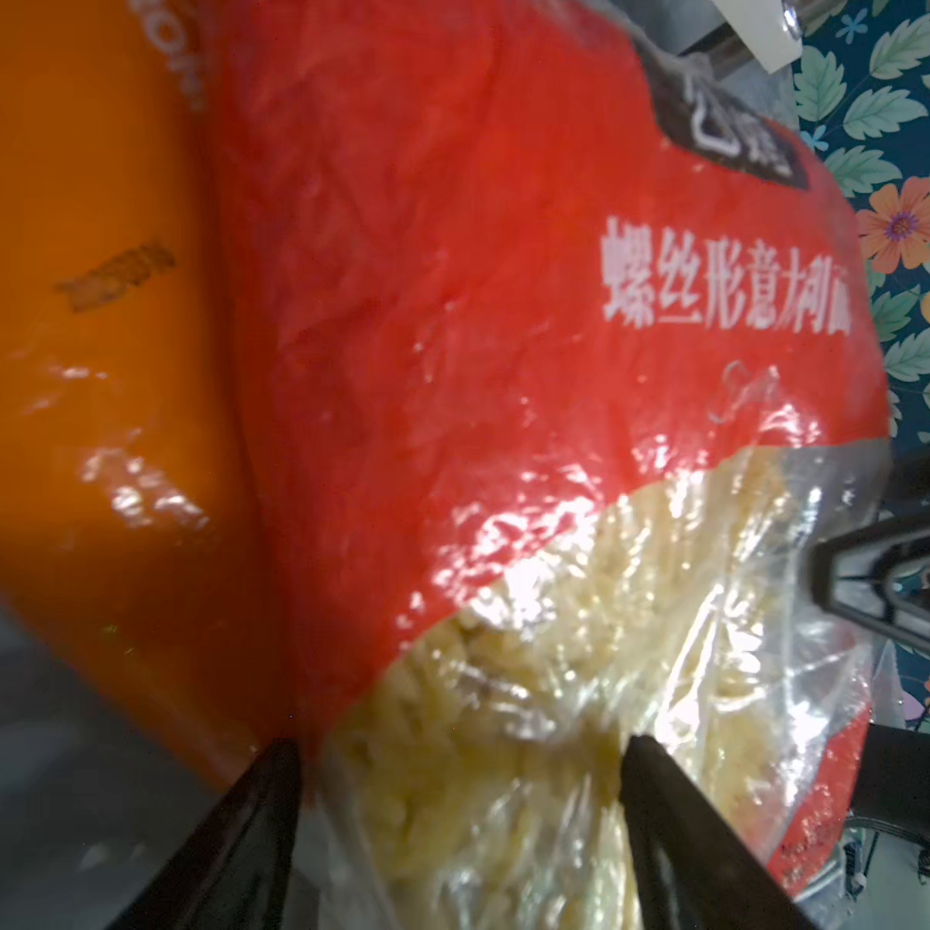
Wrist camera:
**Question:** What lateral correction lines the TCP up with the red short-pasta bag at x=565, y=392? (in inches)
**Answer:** 0.6 in right.

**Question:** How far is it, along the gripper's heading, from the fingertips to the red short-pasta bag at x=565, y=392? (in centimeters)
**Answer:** Approximately 1.0 cm.

